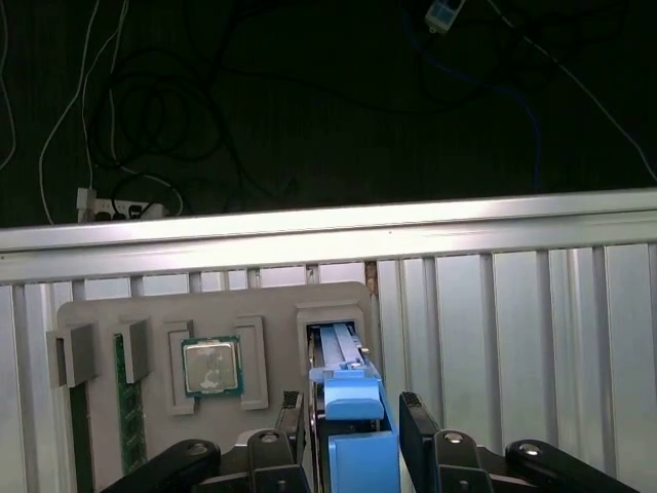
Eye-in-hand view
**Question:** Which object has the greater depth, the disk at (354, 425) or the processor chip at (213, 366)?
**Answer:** The processor chip.

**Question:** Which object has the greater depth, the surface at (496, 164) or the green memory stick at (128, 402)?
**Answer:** The surface at (496, 164).

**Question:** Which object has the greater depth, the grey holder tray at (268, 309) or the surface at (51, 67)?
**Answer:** The surface at (51, 67).

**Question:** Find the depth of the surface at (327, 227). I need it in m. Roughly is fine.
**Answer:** ~0.28 meters.

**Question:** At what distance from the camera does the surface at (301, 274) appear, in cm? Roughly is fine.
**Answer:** ~28 centimeters.

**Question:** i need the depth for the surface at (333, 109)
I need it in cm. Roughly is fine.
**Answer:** ~111 centimeters.

